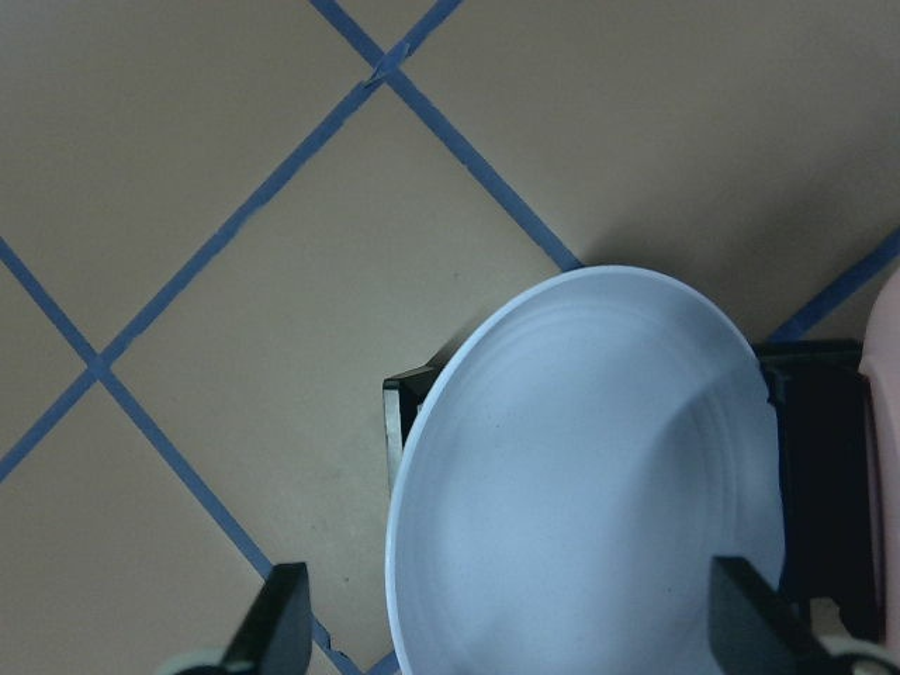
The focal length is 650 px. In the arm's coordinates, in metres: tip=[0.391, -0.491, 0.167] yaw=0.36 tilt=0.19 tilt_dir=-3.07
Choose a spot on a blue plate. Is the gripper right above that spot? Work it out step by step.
Blue plate: at (591, 480)
Spot straight below the gripper: (533, 462)
Offset right in the picture ~ 0.024 m
Offset up in the picture ~ -0.010 m
Picture right, in the arm's axes = (cos(yaw), sin(yaw)) = (cos(0.36), sin(0.36)) = (0.936, 0.352)
Picture up, in the arm's axes = (-sin(yaw), cos(yaw)) = (-0.352, 0.936)
Move = offset right * picture right + offset up * picture up = 0.024 * (0.936, 0.352) + (-0.010) * (-0.352, 0.936) = (0.026, -0.001) m
New position = tip + move = (0.391, -0.491) + (0.026, -0.001) = (0.417, -0.492) m
Length of the move = sqrt(0.026**2 + (-0.001)**2) = 0.026 m
Lined up (within 0.02 m)? 0.026 >= 0.02, so no
